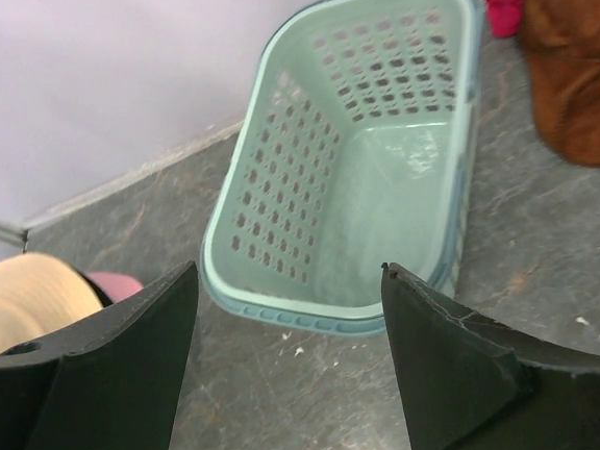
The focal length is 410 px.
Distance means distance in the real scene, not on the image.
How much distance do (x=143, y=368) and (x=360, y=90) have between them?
41.9cm

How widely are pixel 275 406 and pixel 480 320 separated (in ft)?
1.29

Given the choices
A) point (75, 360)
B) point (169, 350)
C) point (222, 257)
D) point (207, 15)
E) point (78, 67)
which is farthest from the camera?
point (78, 67)

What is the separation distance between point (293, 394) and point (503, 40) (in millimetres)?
467

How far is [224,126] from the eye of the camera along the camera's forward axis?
2.068 feet

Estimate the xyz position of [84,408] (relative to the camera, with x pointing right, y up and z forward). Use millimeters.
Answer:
(-37, -31, 67)

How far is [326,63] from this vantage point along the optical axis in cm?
42.8

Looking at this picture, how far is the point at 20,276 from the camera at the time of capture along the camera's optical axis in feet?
1.27

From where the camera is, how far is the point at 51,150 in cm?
65.5

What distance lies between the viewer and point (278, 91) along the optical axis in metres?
0.41

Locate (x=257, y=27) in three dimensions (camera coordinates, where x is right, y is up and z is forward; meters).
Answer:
(-0.051, 0.240, 0.494)

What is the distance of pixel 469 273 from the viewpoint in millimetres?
395

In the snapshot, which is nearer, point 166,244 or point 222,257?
point 222,257

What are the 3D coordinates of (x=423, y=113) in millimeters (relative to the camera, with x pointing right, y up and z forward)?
(139, 126, 461)

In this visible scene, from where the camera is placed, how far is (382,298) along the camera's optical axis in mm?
149

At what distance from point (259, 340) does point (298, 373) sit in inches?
2.57

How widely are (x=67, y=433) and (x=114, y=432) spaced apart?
1.7cm

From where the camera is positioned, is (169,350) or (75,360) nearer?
(75,360)

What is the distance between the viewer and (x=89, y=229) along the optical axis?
2.412ft

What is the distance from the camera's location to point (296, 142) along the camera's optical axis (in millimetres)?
435

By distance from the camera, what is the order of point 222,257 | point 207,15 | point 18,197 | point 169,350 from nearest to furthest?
point 169,350
point 222,257
point 207,15
point 18,197

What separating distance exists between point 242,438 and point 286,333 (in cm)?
12.3

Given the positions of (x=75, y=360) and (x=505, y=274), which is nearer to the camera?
(x=75, y=360)
